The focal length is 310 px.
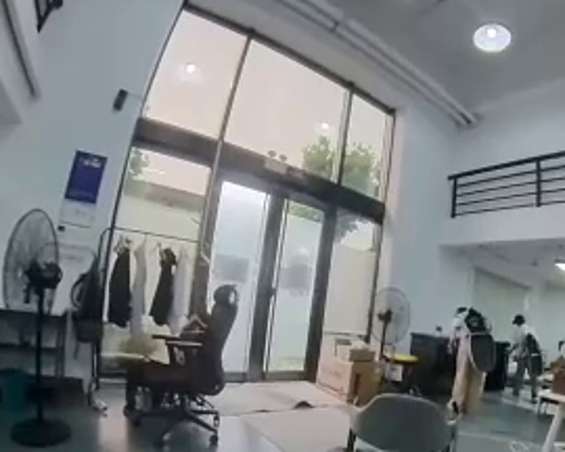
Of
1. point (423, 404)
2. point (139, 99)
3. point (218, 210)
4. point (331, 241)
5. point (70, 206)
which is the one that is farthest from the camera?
point (331, 241)

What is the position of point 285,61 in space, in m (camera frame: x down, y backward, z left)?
(-2.330, -4.446, 0.013)

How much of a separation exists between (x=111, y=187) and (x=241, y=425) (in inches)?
95.90

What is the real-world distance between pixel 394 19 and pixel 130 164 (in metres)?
4.459

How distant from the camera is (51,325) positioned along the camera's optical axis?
2458mm

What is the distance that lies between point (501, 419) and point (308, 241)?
3341 mm

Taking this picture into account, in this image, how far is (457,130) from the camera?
5591mm

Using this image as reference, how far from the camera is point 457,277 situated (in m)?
5.049

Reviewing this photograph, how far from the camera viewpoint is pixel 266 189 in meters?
3.978

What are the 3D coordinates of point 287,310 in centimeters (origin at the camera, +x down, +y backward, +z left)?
(104.4, -384.4, -4.7)

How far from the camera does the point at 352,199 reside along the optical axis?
454.8 centimetres

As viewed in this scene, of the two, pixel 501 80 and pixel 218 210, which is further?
pixel 501 80

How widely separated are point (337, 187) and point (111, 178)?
2798mm

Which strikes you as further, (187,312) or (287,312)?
(287,312)

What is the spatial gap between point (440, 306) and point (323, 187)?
110.29 inches

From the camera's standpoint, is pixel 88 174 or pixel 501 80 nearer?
pixel 88 174

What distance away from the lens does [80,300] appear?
8.518ft

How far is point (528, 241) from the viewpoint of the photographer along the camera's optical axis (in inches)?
148.81

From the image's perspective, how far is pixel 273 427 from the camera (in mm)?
2250

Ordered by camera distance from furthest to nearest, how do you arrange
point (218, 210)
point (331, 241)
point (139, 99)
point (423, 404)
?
point (331, 241) → point (218, 210) → point (139, 99) → point (423, 404)

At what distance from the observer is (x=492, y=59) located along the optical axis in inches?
181.02

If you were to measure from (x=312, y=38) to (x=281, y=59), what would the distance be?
0.511m

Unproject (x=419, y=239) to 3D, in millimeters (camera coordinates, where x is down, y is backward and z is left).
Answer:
(161, -4713, -2151)
